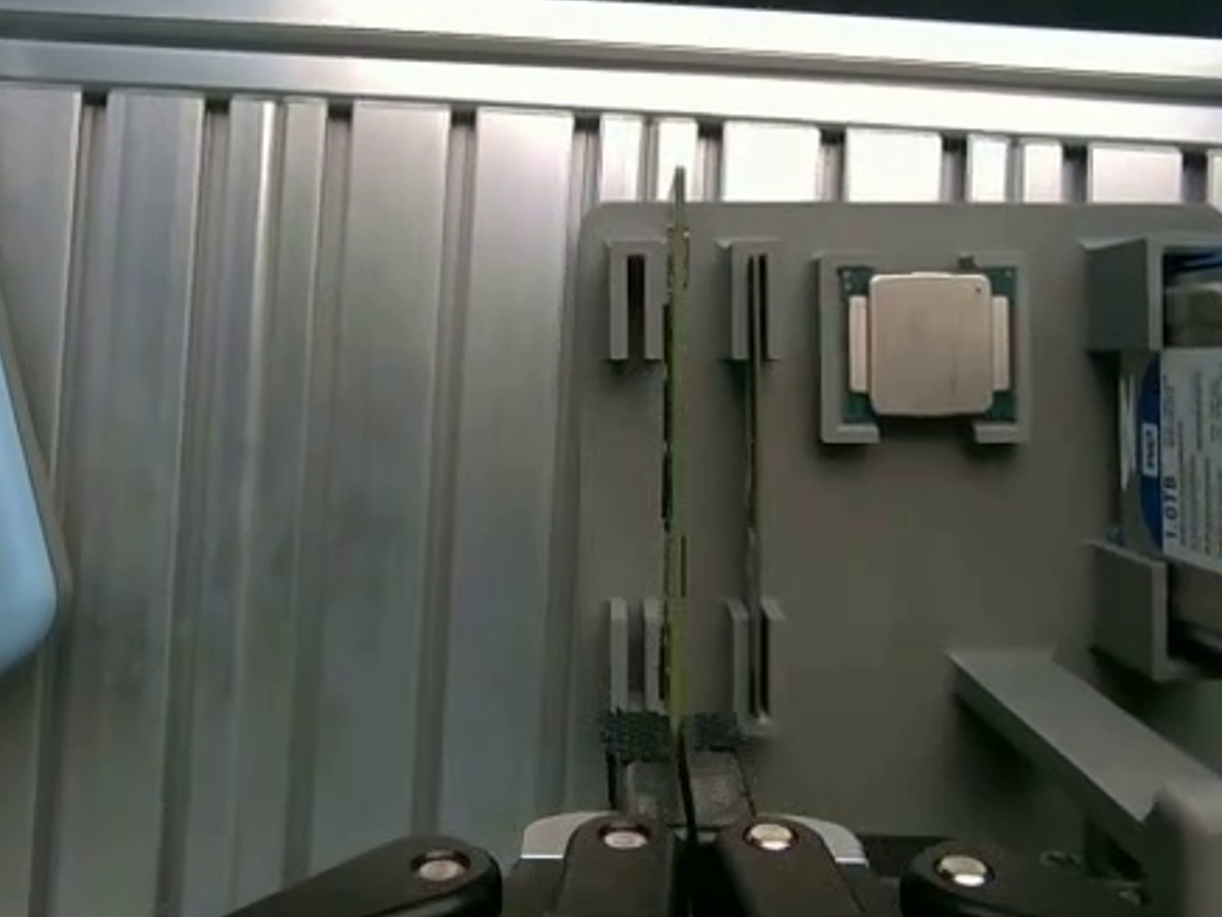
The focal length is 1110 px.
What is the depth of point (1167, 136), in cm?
36.0
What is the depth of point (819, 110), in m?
0.358
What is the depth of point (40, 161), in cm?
35.2
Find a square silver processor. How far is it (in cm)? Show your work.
Position in the image: (931, 323)
Edges: (926, 272), (933, 415)
Size in the image = √((933 − 926)² + (415 − 272)²) = 143 px
Actual size ≈ 4.3 cm
Distance from the camera = focal length × actual size ÷ size in the image = 1110 × 4.3 ÷ 143 = 33.4 cm
